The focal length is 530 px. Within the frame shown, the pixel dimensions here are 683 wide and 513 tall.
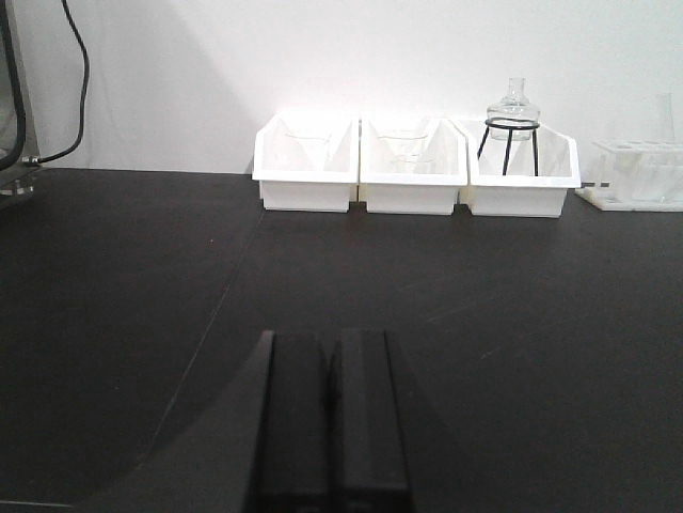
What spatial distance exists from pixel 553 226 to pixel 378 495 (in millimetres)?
744

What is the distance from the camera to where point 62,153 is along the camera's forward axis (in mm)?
943

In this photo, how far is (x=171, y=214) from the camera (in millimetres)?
765

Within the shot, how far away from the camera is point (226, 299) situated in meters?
0.54

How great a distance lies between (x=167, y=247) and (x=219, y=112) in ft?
1.22

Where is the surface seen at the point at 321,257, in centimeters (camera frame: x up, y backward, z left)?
(-2.8, -63.7, 1.2)

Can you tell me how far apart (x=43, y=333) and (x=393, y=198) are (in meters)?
0.48

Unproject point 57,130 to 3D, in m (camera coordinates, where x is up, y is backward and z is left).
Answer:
(0.186, -0.965, 0.499)

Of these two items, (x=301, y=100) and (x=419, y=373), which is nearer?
(x=419, y=373)

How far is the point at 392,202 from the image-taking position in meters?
0.78

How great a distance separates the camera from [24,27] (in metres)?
0.89

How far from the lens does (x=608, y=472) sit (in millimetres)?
337

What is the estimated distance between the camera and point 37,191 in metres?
0.85

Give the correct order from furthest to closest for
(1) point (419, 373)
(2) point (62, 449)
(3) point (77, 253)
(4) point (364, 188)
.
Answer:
(4) point (364, 188) > (3) point (77, 253) > (1) point (419, 373) > (2) point (62, 449)

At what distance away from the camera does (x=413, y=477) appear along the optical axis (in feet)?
0.24

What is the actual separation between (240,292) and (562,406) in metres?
0.32

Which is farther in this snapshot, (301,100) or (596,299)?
(301,100)
